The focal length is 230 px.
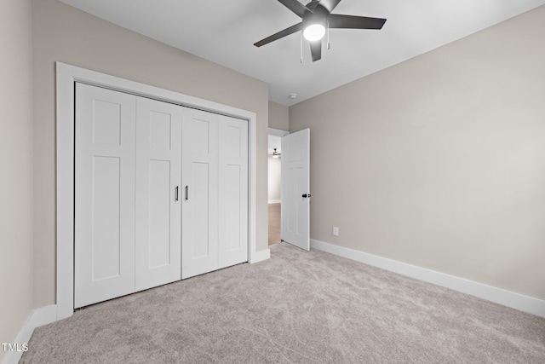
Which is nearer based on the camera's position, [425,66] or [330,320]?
[330,320]

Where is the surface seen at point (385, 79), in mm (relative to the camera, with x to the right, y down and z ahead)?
(1505, -1363, 3021)

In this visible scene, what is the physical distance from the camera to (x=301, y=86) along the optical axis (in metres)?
3.58

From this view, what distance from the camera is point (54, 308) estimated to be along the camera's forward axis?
185cm

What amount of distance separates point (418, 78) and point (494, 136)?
103 centimetres

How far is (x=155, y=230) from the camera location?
2438mm

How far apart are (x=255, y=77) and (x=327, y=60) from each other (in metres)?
1.03

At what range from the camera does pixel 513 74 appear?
2117 millimetres

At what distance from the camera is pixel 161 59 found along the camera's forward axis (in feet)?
8.10

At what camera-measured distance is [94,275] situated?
2076 mm

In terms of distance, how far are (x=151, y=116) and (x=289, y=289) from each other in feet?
7.74

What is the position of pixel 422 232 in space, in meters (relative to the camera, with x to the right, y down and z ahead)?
(1.80, 0.60, 2.71)

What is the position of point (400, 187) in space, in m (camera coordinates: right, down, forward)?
(1.64, 0.07, 2.90)

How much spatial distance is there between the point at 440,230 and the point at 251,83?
9.96ft

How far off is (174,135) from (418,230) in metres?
3.09

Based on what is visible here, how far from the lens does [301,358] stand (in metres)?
1.46

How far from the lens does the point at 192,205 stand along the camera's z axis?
2.71 m

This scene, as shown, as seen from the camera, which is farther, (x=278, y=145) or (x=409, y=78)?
(x=278, y=145)

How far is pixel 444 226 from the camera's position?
254cm

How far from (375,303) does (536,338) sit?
3.59 feet

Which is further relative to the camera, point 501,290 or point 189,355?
point 501,290

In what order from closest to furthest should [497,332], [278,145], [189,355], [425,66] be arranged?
1. [189,355]
2. [497,332]
3. [425,66]
4. [278,145]

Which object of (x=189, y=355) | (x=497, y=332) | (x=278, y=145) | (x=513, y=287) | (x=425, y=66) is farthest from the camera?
(x=278, y=145)
